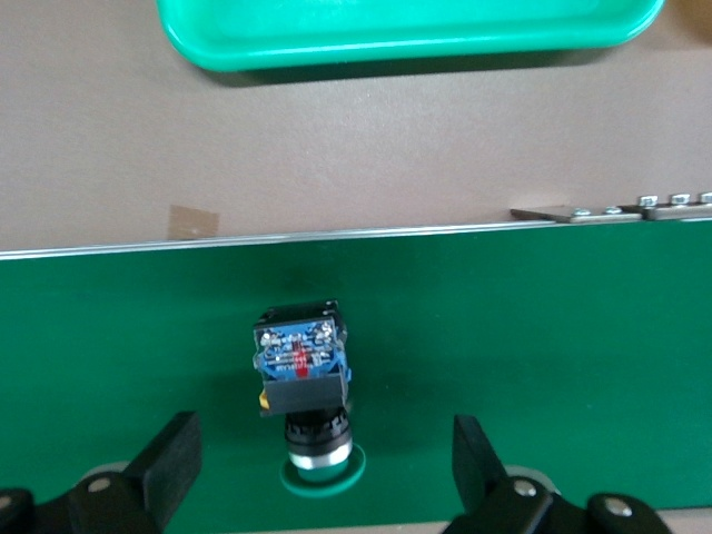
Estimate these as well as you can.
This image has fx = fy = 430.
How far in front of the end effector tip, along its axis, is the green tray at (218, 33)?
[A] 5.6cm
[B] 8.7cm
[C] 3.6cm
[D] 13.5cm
B
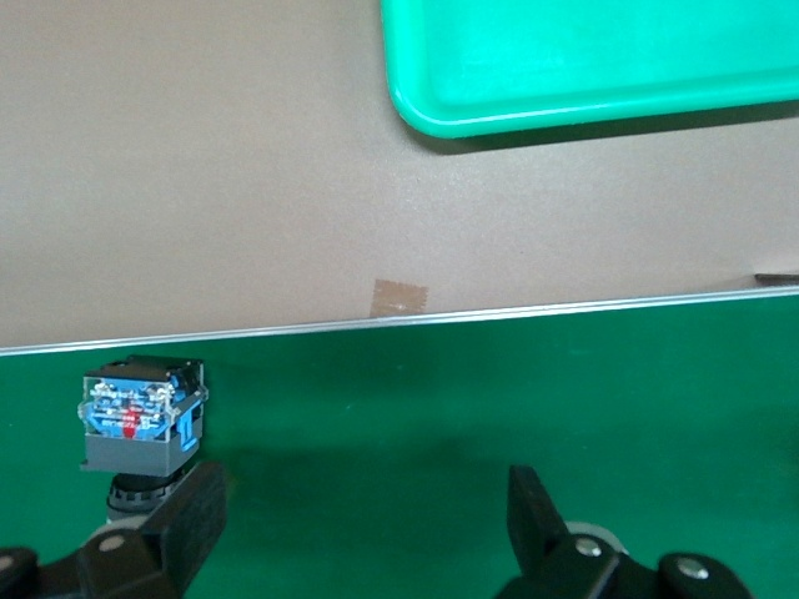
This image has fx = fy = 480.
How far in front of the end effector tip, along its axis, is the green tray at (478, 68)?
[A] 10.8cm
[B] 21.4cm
A
